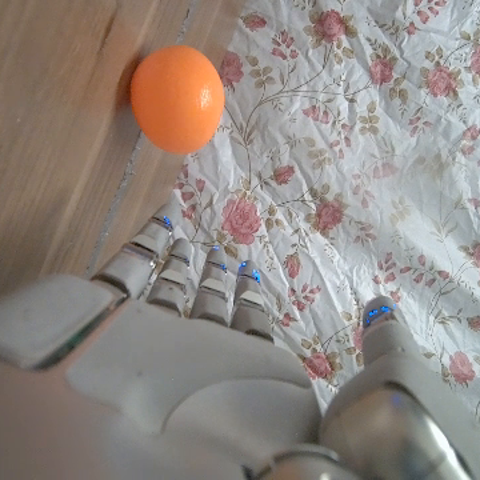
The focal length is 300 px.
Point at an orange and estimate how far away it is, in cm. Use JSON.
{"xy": [179, 96], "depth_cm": 21.8}
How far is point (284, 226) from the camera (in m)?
0.583
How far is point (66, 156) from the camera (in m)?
0.186
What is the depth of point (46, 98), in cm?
15.0
